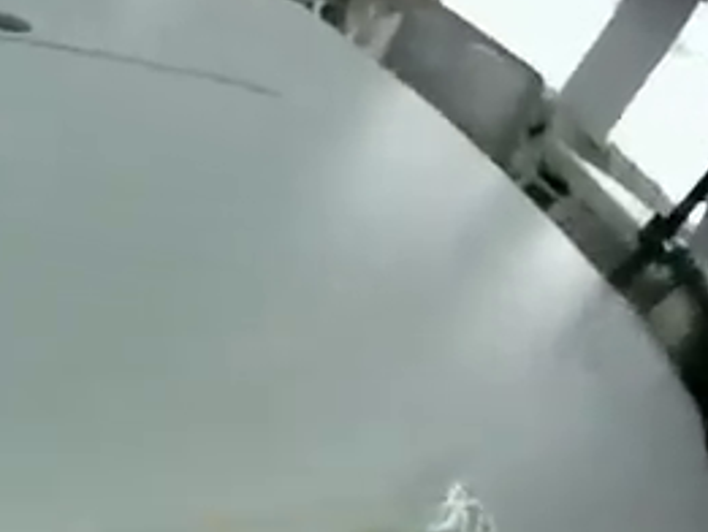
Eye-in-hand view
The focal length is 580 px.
If you measured from the camera, would the point at (359, 123) or the point at (543, 305) be closer?
Answer: The point at (543, 305) is closest.
How far apart are the point at (579, 481) and the point at (543, 305) in real space, point to point (centimeters)? Round it.
Answer: 20 centimetres
Roughly how much farther back than the point at (180, 283) is the point at (579, 481) (centimeters)? Round it.
Answer: It's 7 centimetres deeper.
Next, the distance between the point at (126, 6) and the point at (359, 123). Give it in centimeters. Round it.
Answer: ~26 centimetres
Between the point at (421, 248) and the point at (486, 422), what's closest to the camera?
Answer: The point at (486, 422).
Let me know the depth of the point at (126, 6). Give it in centimeters. Round it.
Answer: Approximately 50 centimetres.
what is distance between the point at (421, 248) and the point at (486, 422)
Give it in centimeters. Round it.
Answer: The distance is about 15 centimetres.
